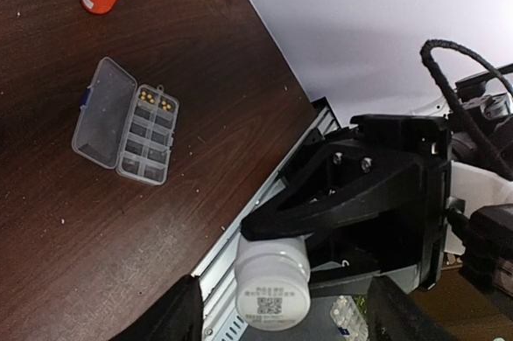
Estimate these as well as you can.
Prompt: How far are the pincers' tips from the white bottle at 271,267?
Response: 0.011m

